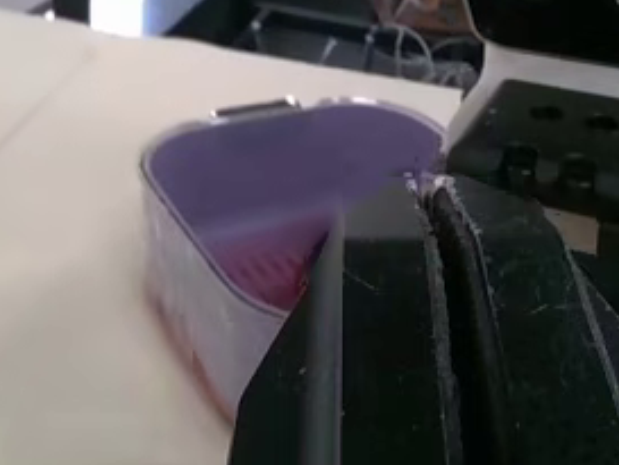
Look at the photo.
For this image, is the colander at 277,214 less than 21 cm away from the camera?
No.
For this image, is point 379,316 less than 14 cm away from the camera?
Yes.
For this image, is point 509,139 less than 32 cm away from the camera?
Yes.
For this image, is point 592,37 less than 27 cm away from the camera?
Yes.
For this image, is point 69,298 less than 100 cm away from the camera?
Yes.
